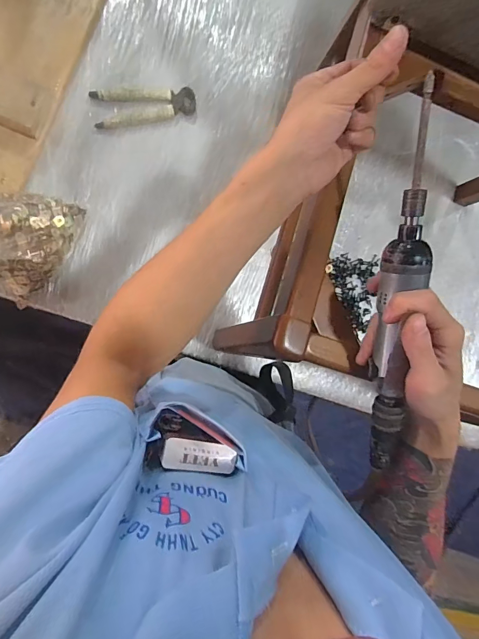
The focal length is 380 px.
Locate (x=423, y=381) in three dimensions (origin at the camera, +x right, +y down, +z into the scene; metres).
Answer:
(0.146, 0.049, 0.303)

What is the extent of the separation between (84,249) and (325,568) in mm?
675

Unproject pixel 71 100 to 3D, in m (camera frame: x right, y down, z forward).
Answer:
(-0.320, -0.418, 0.729)

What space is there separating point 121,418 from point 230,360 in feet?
1.678

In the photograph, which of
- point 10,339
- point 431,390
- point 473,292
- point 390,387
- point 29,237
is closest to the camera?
point 431,390

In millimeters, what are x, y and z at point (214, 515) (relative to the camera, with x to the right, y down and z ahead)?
(-16, 122, 239)

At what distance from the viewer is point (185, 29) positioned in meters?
0.766

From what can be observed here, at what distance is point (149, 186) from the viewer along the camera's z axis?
0.747 m

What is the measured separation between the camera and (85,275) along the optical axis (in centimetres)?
74.0

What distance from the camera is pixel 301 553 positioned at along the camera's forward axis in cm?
25.0

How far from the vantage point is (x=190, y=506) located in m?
0.241

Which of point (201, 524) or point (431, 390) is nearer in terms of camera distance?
point (201, 524)

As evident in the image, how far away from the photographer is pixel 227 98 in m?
0.781

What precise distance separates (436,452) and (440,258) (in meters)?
0.662

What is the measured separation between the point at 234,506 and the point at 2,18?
2.989 feet

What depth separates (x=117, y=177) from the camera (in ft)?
2.424

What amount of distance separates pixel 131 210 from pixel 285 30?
0.503 metres

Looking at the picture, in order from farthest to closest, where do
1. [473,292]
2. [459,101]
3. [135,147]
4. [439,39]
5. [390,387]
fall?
[473,292] → [135,147] → [459,101] → [439,39] → [390,387]

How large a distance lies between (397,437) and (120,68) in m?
0.812

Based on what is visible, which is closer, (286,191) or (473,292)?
(286,191)

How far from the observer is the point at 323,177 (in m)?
0.324

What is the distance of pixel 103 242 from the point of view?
742 mm

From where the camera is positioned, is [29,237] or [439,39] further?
[29,237]
